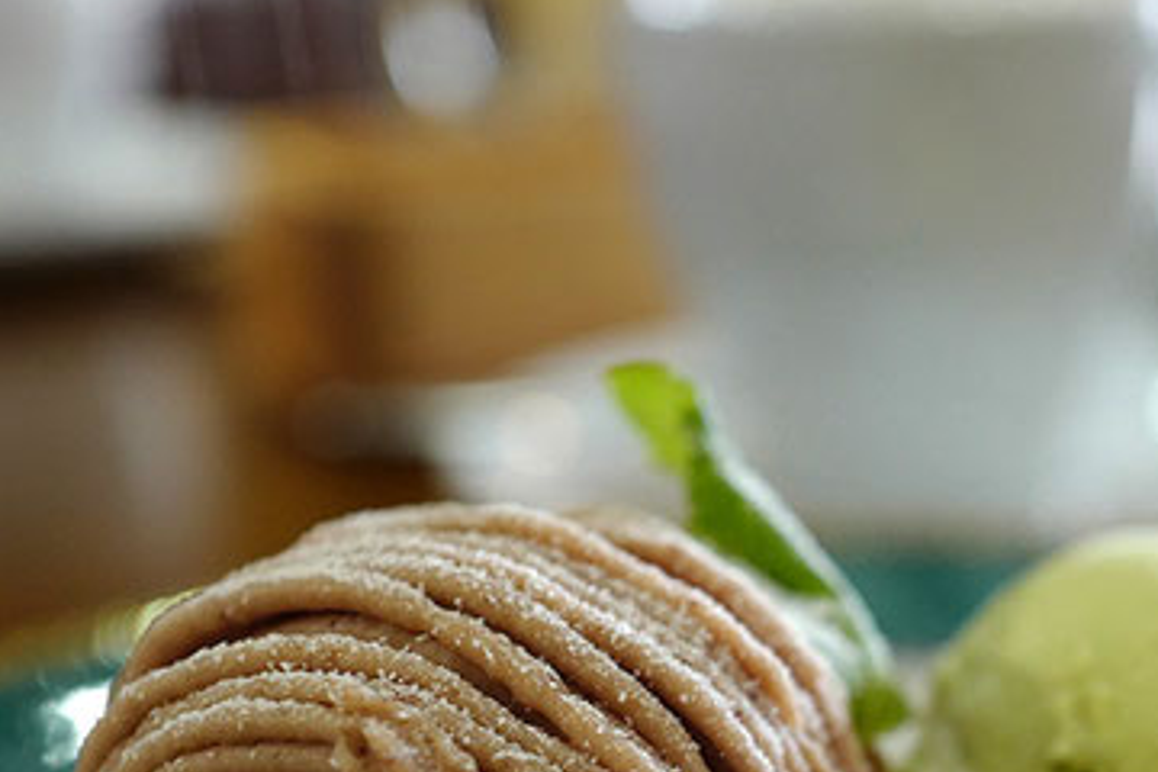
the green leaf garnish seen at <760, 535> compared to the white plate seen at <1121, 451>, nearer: the green leaf garnish
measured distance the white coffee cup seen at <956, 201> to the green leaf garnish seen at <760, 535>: 0.119 meters
